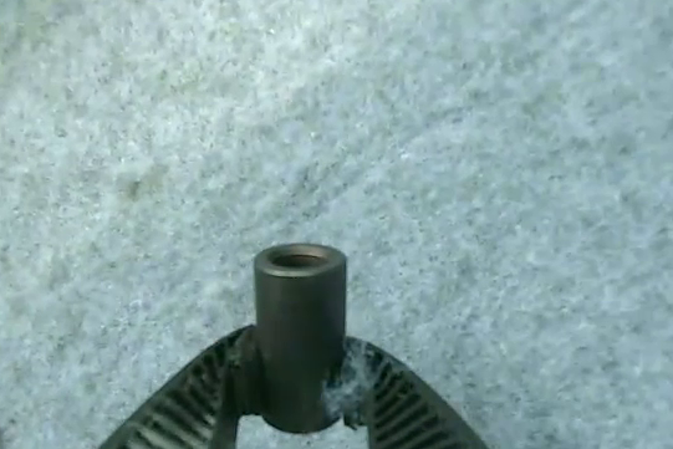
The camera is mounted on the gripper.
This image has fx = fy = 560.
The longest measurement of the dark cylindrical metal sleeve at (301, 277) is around 3.8 cm.
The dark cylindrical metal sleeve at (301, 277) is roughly 1.7 cm across.
